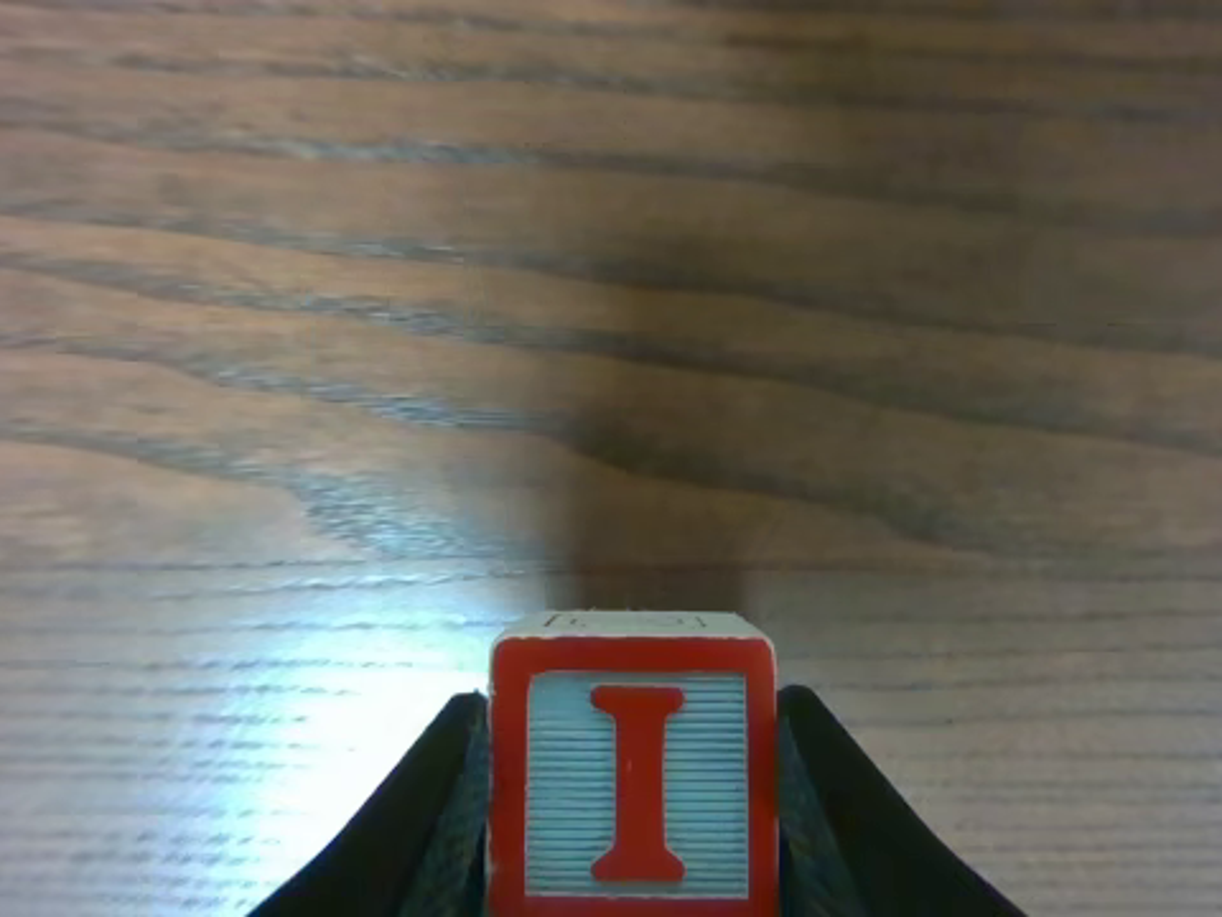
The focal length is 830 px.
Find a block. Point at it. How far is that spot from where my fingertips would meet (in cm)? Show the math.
Where the fingertips would meet: pixel (617, 759), depth ≈ 9.5 cm
Block: pixel (635, 806), depth ≈ 7.9 cm
Ahead = object depth − fingertip depth = 7.9 − 9.5 = -1.6 cm
Right of the fingertips ≈ 0.2 cm
Down from the fingertips ≈ -0.1 cm
Total distance = √(ahead² + right² + down²) = √((-1.6)² + 0.2² + (-0.1)²) = 1.6 cm
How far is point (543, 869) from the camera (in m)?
0.079
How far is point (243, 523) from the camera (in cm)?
13.1
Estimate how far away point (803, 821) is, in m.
0.067
